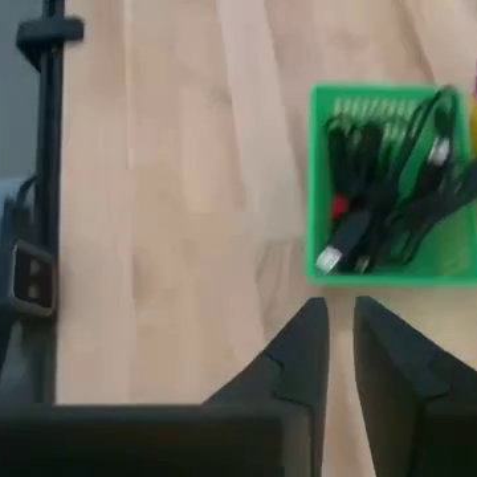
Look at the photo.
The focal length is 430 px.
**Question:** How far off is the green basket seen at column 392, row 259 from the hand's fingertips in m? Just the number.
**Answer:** 0.18

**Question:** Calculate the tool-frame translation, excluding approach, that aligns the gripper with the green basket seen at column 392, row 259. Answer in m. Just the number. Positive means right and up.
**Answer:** 0.05, -0.05

